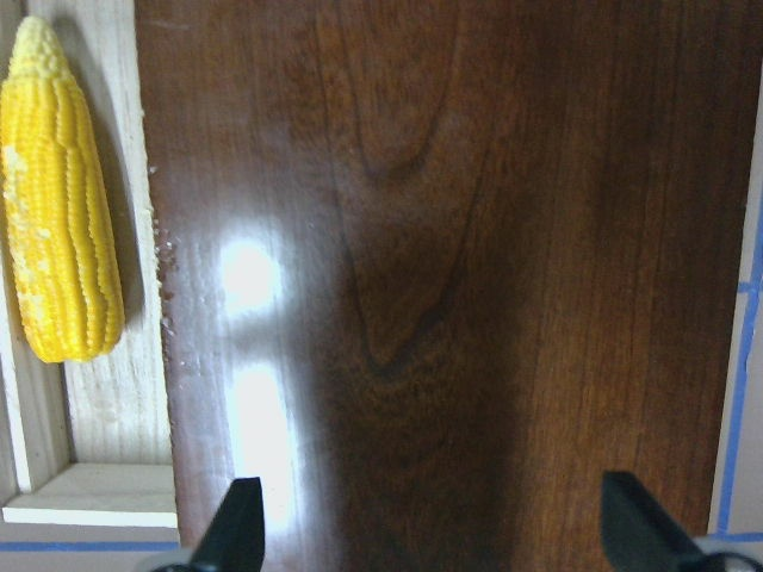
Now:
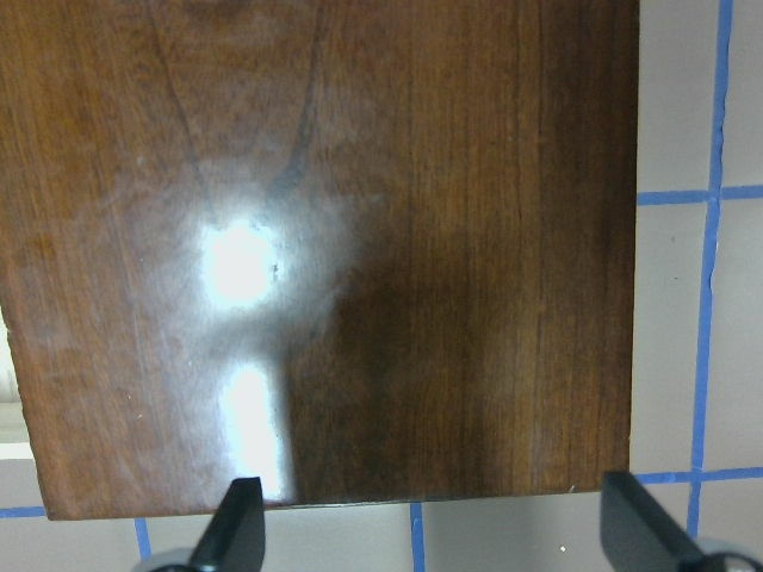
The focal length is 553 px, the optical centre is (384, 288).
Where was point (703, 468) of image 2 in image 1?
[728, 531]
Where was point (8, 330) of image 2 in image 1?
[177, 429]
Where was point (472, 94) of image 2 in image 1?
[604, 255]
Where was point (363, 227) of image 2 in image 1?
[498, 358]
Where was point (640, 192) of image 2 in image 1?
hidden
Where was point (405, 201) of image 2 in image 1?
[537, 339]
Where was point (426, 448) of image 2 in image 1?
[533, 544]
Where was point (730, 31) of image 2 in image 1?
out of view
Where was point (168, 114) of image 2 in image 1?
[341, 257]
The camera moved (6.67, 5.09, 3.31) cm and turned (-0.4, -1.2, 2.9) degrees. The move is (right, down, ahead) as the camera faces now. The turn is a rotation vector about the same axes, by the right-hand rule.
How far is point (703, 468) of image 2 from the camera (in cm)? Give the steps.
In image 1: (728, 531)
Lens distortion: small
With the camera's turn undone = (728, 531) rotated by (0.4, 1.2, -2.9) degrees = (755, 512)
Parallax in x = 755 - 703 = 52 px
Pixels from centre = 755 - 384 = 371 px
Depth = (focal length · move right - pixels from centre · move ahead) / parallax = (553 · 6.67 - 371 · 3.31) / 52 = (3688.51 - 1228.01) / 52 = 2460.5 / 52 = 47.3 cm
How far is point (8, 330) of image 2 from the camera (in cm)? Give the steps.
In image 1: (177, 429)
Lens distortion: small
With the camera's turn undone = (177, 429) rotated by (0.4, 1.2, -2.9) degrees = (198, 434)
Parallax in x = 198 - 8 = 190 px
Pixels from centre = 198 - 384 = -186 px
Depth = (focal length · move right - pixels from centre · move ahead) / parallax = (553 · 6.67 - (-186) · 3.31) / 190 = (3688.51 - (-615.66)) / 190 = 4304.17 / 190 = 22.7 cm
